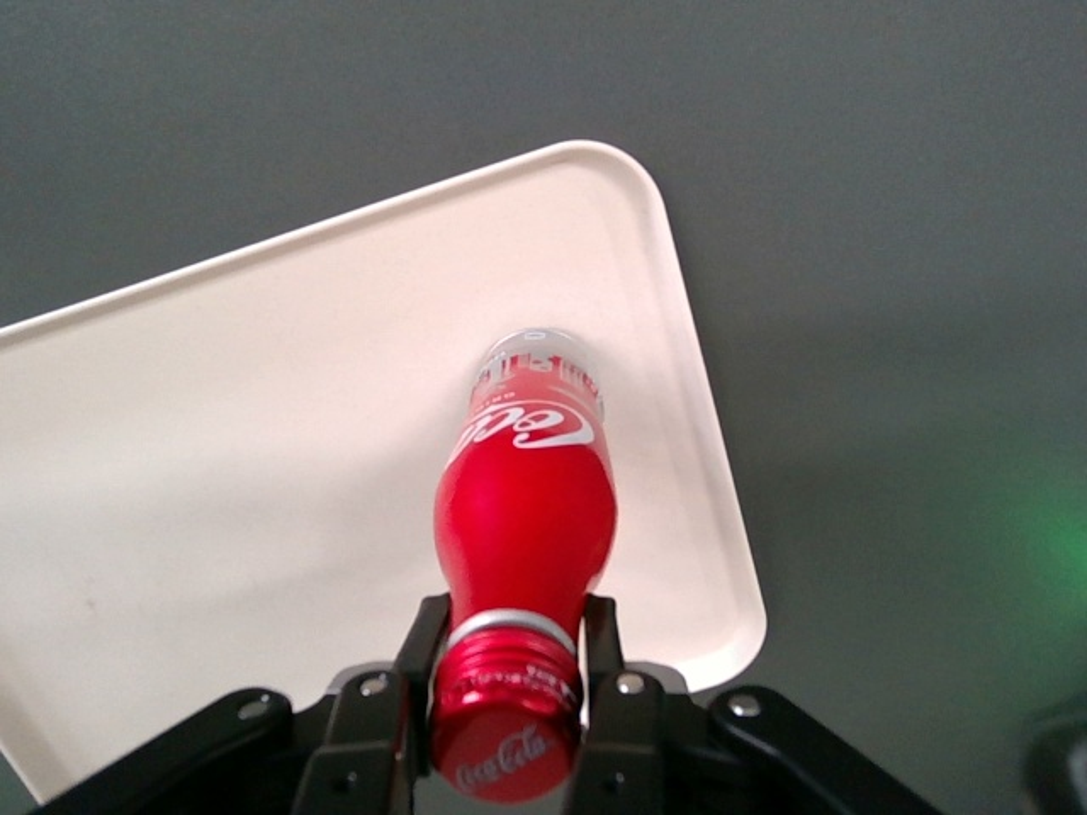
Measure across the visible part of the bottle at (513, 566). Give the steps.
True span ≈ 3.6 cm
Opposite edges: (441, 565), (604, 568)
Apparent span = √((604 - 441)² + (568 - 565)²) = 163 px
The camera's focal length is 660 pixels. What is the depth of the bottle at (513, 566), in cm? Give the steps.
Depth = focal length · true span / apparent span = 660 · 3.6 / 163 = 14.6 cm
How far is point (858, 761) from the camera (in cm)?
8.7
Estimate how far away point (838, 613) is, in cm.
34.9
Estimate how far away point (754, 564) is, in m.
0.334
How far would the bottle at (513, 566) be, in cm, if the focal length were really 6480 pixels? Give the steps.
Depth = focal length · true span / apparent span = 6480 · 3.6 / 163 = 143.1 cm
